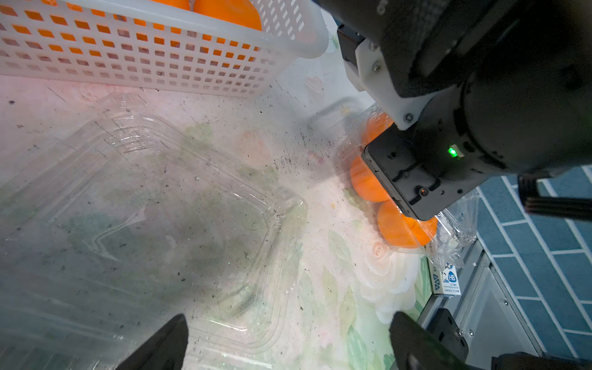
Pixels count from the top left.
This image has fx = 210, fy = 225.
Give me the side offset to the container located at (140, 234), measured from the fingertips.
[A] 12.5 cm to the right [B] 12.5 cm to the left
B

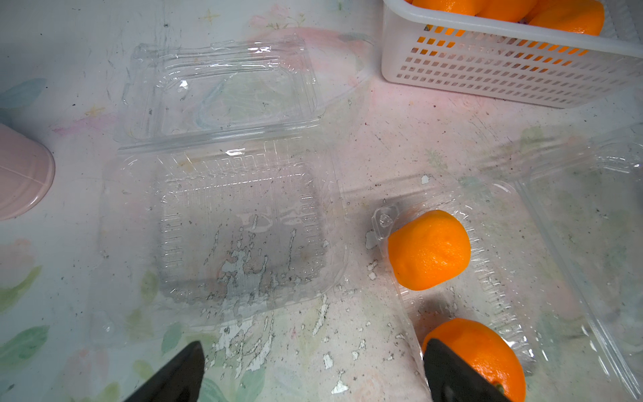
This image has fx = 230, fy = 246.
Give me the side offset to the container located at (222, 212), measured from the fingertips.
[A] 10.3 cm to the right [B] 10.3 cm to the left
B

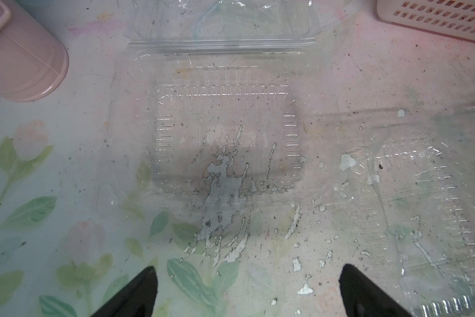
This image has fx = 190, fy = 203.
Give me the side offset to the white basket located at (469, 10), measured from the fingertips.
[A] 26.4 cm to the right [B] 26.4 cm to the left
A

